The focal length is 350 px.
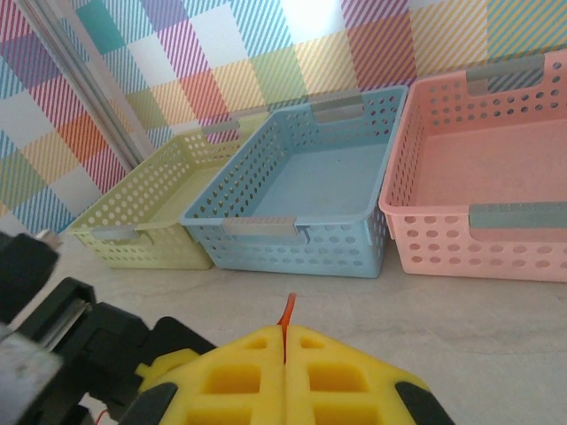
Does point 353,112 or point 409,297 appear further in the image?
point 353,112

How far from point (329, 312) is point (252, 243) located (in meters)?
0.101

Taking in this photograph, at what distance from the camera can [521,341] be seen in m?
0.240

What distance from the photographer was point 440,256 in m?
0.285

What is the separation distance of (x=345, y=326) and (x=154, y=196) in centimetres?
42.4

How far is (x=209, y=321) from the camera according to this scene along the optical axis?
356mm

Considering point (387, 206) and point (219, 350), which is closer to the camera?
point (219, 350)

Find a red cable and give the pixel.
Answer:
[286,310]

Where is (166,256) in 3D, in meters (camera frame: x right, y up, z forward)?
(-0.139, -0.053, 0.430)

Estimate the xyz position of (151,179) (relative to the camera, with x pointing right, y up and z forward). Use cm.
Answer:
(-21.9, 5.9, 59.7)

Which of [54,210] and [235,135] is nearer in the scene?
[235,135]

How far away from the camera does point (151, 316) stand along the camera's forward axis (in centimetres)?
39.3

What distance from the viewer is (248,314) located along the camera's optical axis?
34.5 centimetres

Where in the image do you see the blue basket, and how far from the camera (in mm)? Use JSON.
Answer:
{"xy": [292, 228], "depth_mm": 300}

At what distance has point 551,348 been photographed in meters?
0.230

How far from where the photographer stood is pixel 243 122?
23.42 inches

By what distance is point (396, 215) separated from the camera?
10.37 inches

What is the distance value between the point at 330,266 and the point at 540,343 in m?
0.167

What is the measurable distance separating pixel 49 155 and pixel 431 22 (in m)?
0.750
